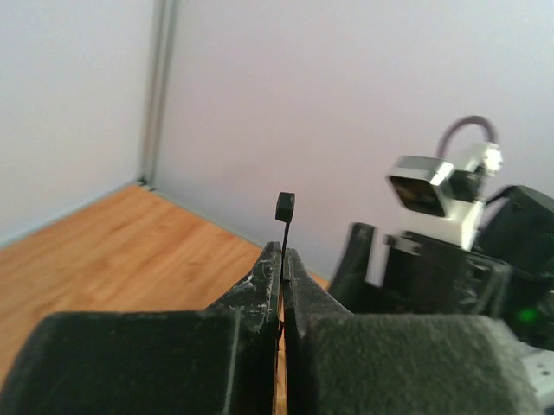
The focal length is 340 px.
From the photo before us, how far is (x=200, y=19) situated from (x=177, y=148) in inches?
11.46

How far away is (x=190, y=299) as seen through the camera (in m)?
0.595

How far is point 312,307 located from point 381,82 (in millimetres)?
617

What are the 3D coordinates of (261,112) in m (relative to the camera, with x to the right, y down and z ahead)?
(-0.044, -0.208, 0.720)

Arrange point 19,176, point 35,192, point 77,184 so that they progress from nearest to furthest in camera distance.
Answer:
point 19,176, point 35,192, point 77,184

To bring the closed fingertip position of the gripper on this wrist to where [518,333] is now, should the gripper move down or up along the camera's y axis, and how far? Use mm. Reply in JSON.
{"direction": "down", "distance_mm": 91}

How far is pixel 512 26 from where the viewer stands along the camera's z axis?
0.517 meters

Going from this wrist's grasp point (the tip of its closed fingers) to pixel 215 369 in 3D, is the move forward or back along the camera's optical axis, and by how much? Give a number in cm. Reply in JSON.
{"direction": "back", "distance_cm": 11.8}

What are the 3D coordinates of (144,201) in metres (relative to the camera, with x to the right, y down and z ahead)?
(-0.319, -0.022, 0.783)

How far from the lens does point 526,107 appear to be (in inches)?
21.69

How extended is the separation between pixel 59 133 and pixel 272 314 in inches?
26.34

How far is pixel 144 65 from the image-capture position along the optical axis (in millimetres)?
719

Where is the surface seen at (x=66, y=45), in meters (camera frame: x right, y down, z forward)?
(-0.347, -0.266, 0.536)

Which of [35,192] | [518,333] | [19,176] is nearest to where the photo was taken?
[518,333]

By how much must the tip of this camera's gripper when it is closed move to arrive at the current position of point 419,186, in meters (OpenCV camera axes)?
(0.098, -0.036, 0.089)

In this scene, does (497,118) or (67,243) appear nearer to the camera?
(497,118)

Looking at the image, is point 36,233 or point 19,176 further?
point 36,233

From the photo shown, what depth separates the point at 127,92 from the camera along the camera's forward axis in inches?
27.88

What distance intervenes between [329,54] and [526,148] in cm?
38.5

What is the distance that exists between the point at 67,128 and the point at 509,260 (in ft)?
2.263

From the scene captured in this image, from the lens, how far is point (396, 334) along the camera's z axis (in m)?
0.033

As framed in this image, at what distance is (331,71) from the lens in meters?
0.638

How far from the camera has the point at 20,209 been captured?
58.5cm

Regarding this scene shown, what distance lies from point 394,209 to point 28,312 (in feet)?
2.155

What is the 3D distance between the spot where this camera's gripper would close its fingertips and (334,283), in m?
0.140

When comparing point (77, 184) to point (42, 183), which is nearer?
point (42, 183)

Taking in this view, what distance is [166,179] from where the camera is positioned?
87.7 cm
